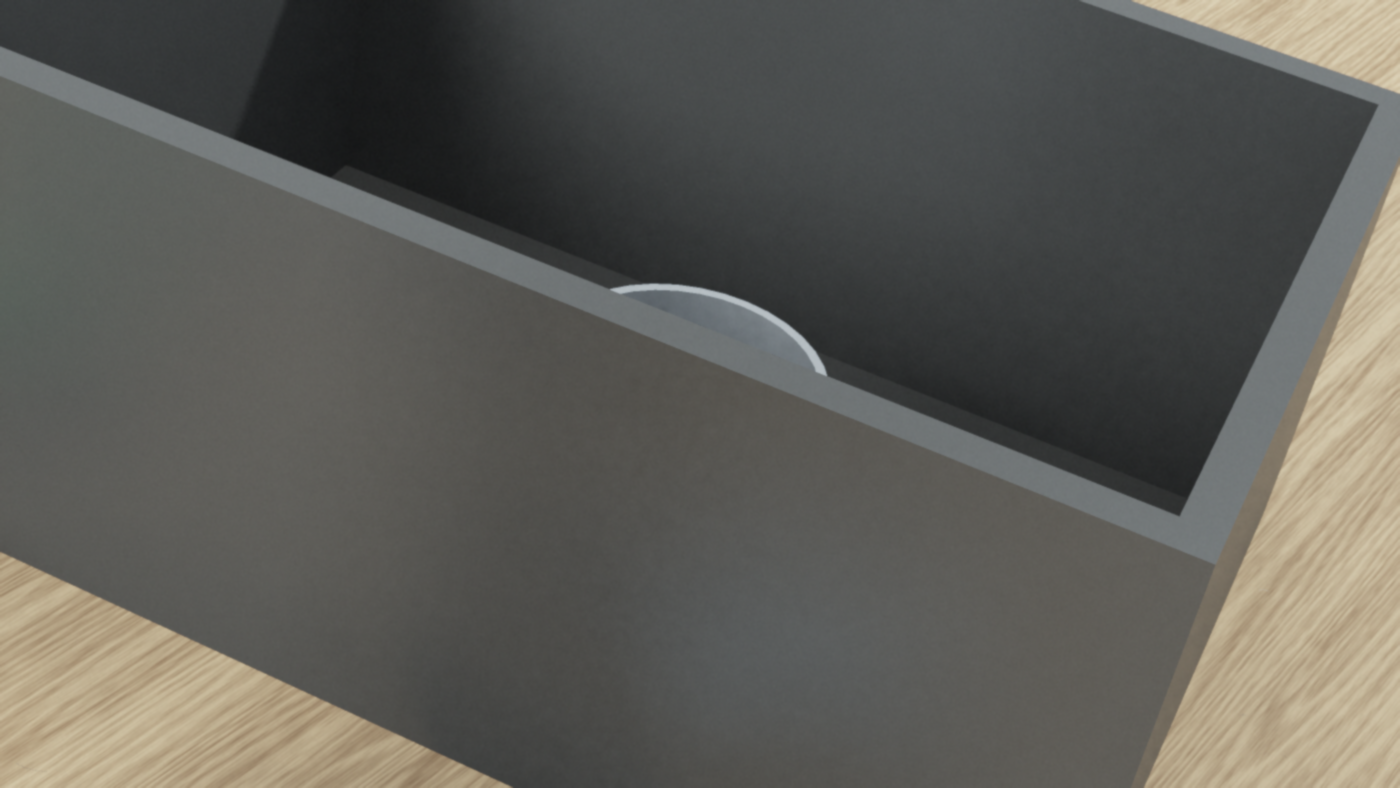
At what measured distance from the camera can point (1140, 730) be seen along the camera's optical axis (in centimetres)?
59.7

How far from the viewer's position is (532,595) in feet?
2.168

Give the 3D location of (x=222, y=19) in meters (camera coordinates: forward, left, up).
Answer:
(0.808, 0.158, 0.124)

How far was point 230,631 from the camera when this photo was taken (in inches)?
28.39

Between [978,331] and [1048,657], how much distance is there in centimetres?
27.6

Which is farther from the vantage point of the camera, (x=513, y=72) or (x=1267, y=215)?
(x=513, y=72)

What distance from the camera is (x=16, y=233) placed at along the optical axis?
67.3 cm

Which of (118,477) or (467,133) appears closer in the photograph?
(118,477)

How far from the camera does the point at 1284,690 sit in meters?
0.790

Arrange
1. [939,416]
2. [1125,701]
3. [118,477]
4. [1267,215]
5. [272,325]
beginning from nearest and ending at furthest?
[1125,701] < [272,325] < [118,477] < [1267,215] < [939,416]

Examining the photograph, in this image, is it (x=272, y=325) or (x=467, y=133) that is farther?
(x=467, y=133)

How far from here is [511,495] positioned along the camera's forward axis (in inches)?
25.39

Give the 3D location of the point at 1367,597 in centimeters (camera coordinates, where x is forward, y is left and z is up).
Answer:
(83.5, -22.8, -6.9)

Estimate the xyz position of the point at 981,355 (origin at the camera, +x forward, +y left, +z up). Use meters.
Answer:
(0.863, -0.099, 0.014)

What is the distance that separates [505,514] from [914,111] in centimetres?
24.9

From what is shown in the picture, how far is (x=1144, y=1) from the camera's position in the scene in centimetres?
116.7

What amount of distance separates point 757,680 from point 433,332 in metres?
0.124

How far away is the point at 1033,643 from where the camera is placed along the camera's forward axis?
597 millimetres

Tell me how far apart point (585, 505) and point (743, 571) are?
0.045 m

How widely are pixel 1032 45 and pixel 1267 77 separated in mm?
77

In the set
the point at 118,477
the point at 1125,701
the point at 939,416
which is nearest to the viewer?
the point at 1125,701

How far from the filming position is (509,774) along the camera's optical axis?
0.702 meters

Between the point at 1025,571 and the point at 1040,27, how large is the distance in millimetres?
261
